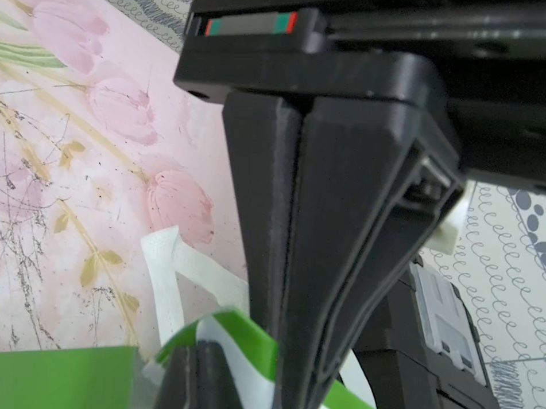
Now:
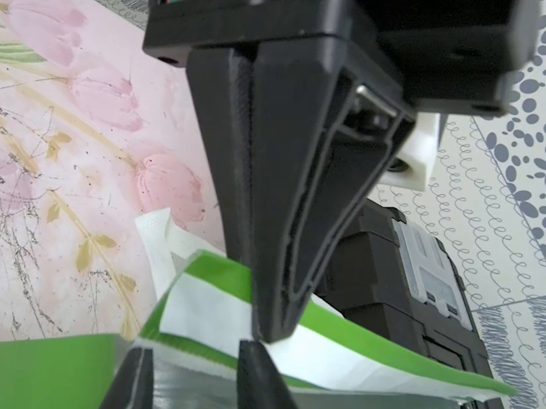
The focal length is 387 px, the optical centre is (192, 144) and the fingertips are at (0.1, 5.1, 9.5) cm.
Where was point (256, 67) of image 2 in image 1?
[309, 123]
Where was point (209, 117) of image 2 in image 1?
[246, 168]
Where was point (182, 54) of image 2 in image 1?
[219, 93]
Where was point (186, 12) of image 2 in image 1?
[228, 50]
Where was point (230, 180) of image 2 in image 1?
[264, 241]
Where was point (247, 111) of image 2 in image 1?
[292, 169]
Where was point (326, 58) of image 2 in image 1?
[397, 126]
